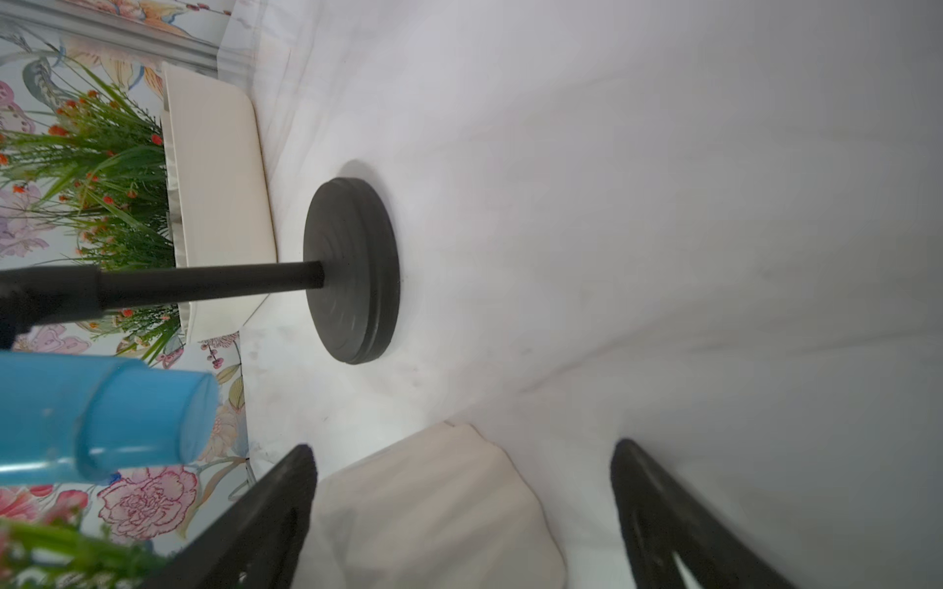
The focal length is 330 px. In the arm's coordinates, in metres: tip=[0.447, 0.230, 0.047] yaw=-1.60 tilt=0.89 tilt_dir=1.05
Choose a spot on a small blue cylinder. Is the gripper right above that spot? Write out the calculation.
Small blue cylinder: pixel (96, 415)
Going straight down, the gripper lands at: (533, 427)
Gap right in the image ≈ -0.061 m
Gap up in the image ≈ 0.017 m
Image right, in the arm's axes = (cos(yaw), sin(yaw)) = (cos(-1.60), sin(-1.60)) = (-0.029, -1.000)
Image up, in the arm's axes = (-sin(yaw), cos(yaw)) = (1.000, -0.029)
Move = gap right * image right + gap up * image up = -0.061 * (-0.029, -1.000) + 0.017 * (1.000, -0.029) = (0.019, 0.061) m
New position = tip + move = (0.447, 0.230) + (0.019, 0.061) = (0.466, 0.291) m
Distance to move = sqrt(0.019^2 + 0.061^2) = 0.064 m
Lined up (within 0.02 m)? 0.064 >= 0.02, so no
